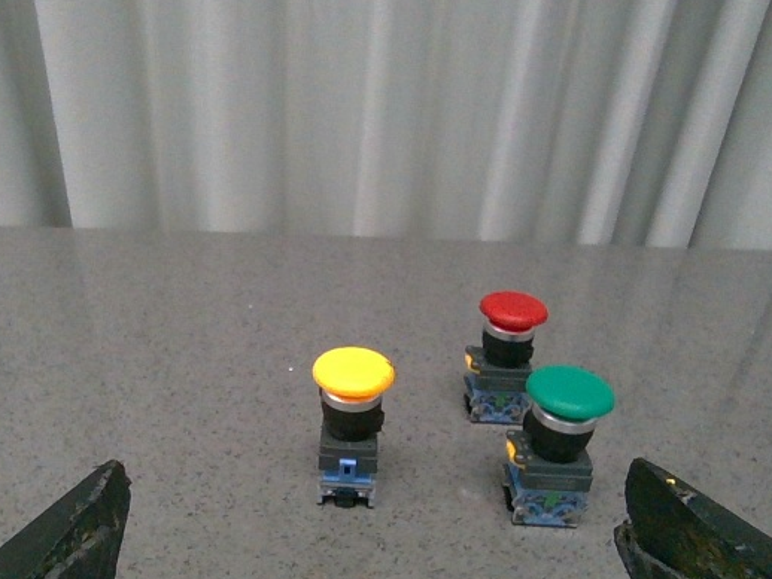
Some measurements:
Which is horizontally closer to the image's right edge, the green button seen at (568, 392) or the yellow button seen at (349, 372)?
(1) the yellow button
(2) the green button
2
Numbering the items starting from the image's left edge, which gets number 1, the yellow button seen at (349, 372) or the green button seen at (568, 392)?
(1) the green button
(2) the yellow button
2
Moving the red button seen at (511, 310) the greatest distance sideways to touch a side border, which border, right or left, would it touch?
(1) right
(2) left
2
